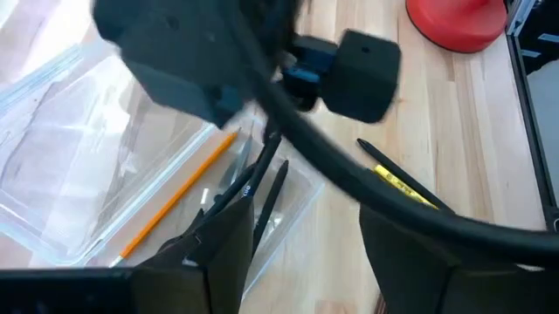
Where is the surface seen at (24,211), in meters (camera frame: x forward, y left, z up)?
(0.274, 0.253, -0.050)

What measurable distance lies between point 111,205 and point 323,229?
22.3cm

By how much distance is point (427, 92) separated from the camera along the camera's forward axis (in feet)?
1.247

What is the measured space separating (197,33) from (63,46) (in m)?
0.334

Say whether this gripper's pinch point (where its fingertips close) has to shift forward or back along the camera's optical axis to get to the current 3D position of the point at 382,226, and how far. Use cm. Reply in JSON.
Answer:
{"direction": "back", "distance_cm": 2.6}

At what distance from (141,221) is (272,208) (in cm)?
13.5

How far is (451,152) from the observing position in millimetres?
352

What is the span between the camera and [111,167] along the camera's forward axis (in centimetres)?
30.2

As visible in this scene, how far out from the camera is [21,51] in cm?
33.5

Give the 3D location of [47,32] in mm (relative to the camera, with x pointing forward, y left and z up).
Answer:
(350, 294, 160)

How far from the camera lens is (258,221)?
11.71 inches

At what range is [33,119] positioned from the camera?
12.14 inches

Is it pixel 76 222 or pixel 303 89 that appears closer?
pixel 303 89

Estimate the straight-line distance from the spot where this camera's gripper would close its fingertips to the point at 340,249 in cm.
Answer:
21.3

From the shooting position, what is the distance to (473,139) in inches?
14.28

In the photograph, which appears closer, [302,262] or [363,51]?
[363,51]

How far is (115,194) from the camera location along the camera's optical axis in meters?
0.293

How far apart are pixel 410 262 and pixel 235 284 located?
0.045 meters

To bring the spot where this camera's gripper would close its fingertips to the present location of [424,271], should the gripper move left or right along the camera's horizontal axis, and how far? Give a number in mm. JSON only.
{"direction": "right", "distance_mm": 22}

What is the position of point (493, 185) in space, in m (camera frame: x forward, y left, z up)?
(0.342, -0.259, -0.031)

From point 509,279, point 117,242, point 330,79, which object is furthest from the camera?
point 117,242

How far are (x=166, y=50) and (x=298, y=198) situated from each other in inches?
8.77

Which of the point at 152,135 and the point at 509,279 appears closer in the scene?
the point at 509,279

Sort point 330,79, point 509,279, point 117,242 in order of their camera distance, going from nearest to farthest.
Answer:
point 509,279
point 330,79
point 117,242

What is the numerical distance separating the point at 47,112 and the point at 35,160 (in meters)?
0.058

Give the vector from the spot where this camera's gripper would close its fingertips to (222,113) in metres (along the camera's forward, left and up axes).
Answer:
(0.028, 0.039, 0.042)

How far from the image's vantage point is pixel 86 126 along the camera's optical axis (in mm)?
314
